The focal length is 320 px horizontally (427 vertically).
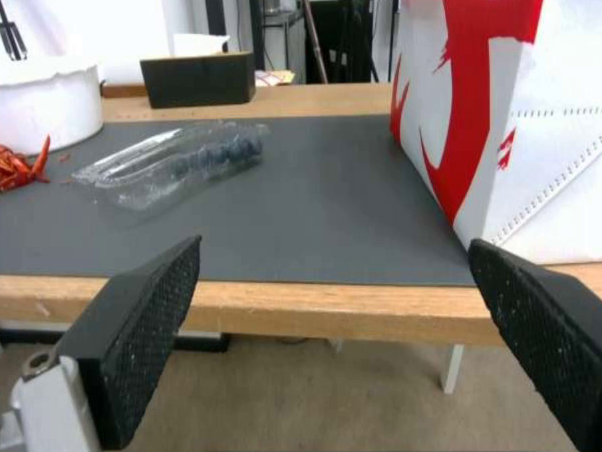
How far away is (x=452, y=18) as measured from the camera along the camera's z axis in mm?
259

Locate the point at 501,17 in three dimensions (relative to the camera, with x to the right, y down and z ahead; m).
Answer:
(0.131, -0.103, 0.209)

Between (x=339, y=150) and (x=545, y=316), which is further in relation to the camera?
(x=339, y=150)

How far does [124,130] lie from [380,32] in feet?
8.03

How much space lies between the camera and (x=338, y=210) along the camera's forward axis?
13.57 inches

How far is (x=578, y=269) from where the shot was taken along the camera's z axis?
0.801 ft

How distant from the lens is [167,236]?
1.061ft

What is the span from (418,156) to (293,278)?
19.7 cm

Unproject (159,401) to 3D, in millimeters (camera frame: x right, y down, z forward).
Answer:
(-486, 451, 1100)

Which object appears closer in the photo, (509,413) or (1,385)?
(509,413)

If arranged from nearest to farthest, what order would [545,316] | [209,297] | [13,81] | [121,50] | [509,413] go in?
[545,316], [209,297], [13,81], [121,50], [509,413]

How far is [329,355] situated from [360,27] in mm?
1460

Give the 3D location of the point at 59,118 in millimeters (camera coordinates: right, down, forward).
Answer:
(-393, -131, 528)

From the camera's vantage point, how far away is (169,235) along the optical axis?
0.33 meters

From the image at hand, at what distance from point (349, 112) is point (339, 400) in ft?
2.45

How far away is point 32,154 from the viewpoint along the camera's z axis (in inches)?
20.52

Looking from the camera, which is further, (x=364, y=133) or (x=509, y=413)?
(x=509, y=413)

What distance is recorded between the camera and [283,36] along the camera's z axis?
72.00 inches

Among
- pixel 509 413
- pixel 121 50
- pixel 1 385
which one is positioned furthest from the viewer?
pixel 1 385

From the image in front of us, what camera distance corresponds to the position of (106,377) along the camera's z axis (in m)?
0.07

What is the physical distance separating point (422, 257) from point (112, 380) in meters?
0.25

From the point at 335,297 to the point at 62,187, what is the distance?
398mm

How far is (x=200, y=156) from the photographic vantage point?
427mm
